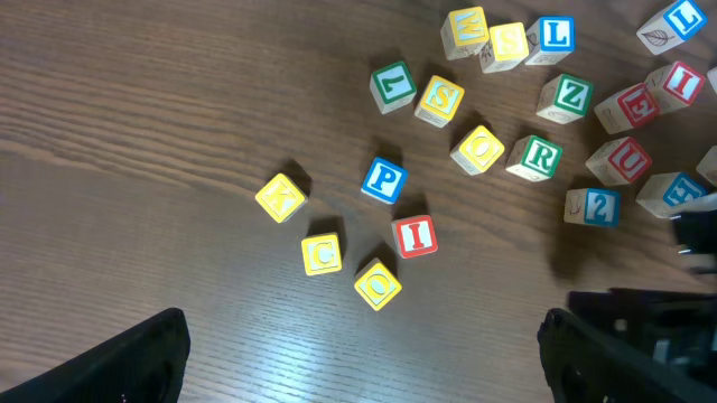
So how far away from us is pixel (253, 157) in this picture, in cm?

32.6 centimetres.

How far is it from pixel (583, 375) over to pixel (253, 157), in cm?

29.9 centimetres.

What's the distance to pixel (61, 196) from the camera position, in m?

0.320 metres.

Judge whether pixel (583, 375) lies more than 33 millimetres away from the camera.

Yes.

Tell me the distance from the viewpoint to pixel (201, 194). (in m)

0.324 metres.

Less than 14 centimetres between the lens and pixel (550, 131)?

No.

